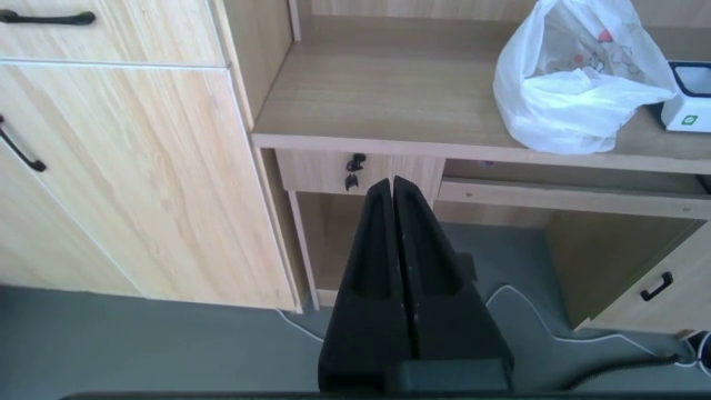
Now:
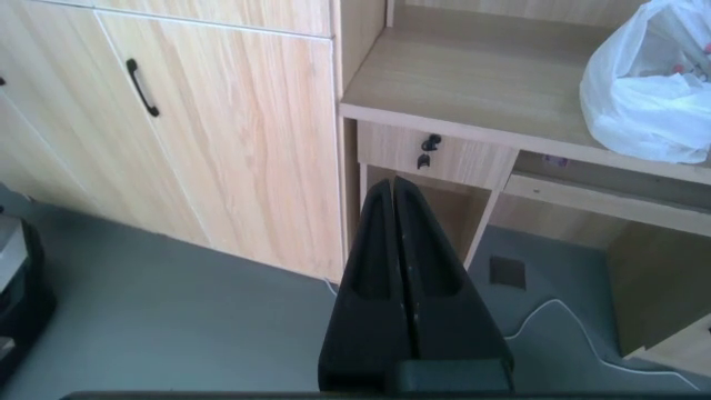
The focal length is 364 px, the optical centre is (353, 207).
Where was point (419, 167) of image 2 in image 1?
[348, 188]
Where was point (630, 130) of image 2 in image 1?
[545, 128]
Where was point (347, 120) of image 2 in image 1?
[264, 150]
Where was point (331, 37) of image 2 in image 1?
[227, 65]
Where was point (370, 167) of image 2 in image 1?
[299, 193]
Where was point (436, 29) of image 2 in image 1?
[347, 38]
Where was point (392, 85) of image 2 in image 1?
[307, 105]
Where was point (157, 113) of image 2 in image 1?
[43, 168]
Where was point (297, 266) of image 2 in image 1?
[243, 301]
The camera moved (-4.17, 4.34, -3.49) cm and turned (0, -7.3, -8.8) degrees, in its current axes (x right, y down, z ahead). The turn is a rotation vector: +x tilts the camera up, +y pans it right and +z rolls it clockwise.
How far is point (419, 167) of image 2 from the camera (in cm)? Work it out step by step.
Same point in image 1: (348, 188)
Lens distortion: small
With the camera's turn undone = (348, 188) rotated by (0, 7.3, 8.8) degrees = (397, 191)
Parallax in y = 191 − 167 = 24 px
Pixels from centre = 191 − 207 = -16 px
Depth = (focal length × move down − pixels from centre × move ahead) ÷ parallax = (364 × 4.34 − (-16) × (-3.49)) ÷ 24 = (1579.76 − 55.84) ÷ 24 = 1523.92 ÷ 24 = 63.5 cm
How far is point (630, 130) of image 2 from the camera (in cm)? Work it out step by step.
Same point in image 1: (545, 128)
Lens distortion: small
With the camera's turn undone = (545, 128) rotated by (0, 7.3, 8.8) degrees = (620, 158)
Parallax in y = 158 − 130 = 28 px
Pixels from centre = 158 − 207 = -49 px
Depth = (focal length × move down − pixels from centre × move ahead) ÷ parallax = (364 × 4.34 − (-49) × (-3.49)) ÷ 28 = (1579.76 − 171.01) ÷ 28 = 1408.75 ÷ 28 = 50.3 cm
